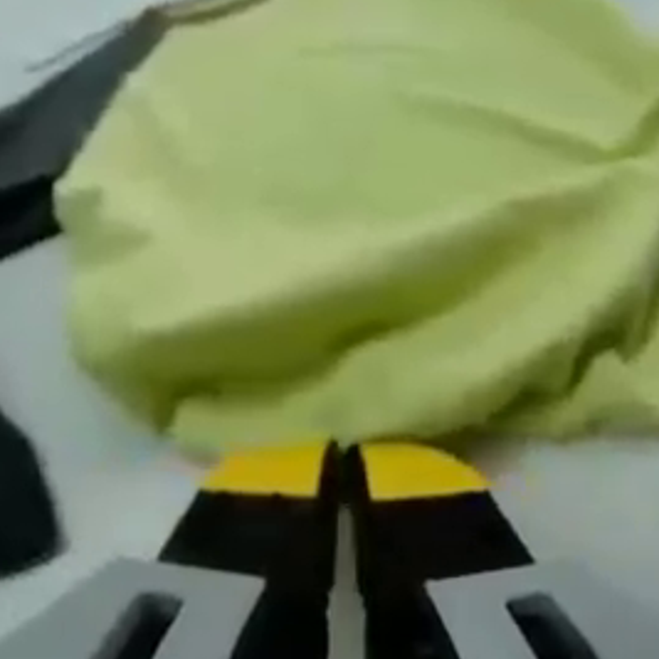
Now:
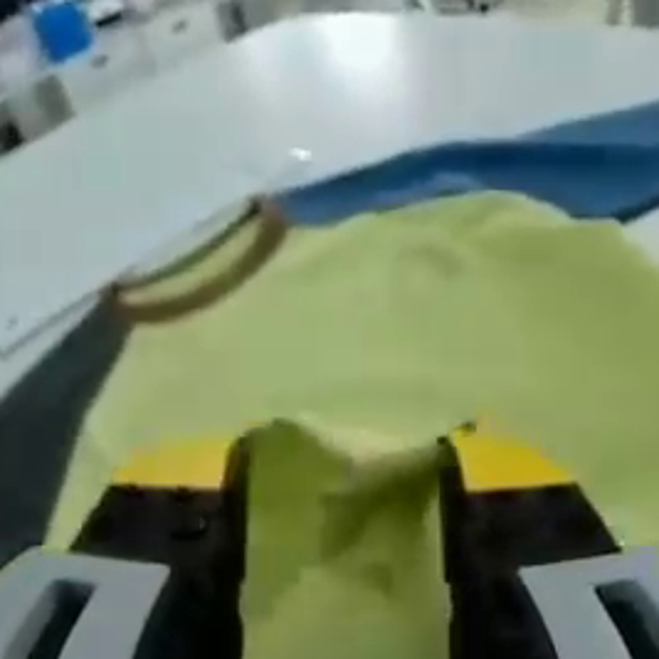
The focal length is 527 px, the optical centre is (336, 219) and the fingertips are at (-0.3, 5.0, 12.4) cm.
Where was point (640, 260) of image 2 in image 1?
out of view
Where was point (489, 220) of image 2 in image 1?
out of view
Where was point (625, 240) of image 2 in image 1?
out of view
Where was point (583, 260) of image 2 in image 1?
out of view
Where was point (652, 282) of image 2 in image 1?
[596, 8]
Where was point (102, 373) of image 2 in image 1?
[143, 55]
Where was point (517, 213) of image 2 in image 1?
out of view
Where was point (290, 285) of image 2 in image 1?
[307, 2]
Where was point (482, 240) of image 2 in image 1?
out of view
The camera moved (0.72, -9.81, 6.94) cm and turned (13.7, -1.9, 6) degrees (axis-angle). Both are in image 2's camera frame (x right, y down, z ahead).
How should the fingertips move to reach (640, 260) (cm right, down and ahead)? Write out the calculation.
Match in image 1: out of view, so can't triangulate
Depth ≈ 20.3 cm
Right of the camera ≈ 13.3 cm
Down from the camera ≈ 1.8 cm
From the fingertips = (right, down, depth) - fingertips = (13.3, 1.8, 20.3) - (-0.3, 5.0, 12.4) = (13.6, -3.2, 7.9) cm
Is that point where the fingertips would close? no
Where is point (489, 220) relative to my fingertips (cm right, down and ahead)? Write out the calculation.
Match in image 1: out of view, so can't triangulate
Depth ≈ 27.0 cm
Right of the camera ≈ 8.1 cm
Down from the camera ≈ 0.1 cm
From the fingertips = (right, down, depth) - fingertips = (8.1, 0.1, 27.0) - (-0.3, 5.0, 12.4) = (8.4, -4.9, 14.6) cm
Is that point where the fingertips would close? no
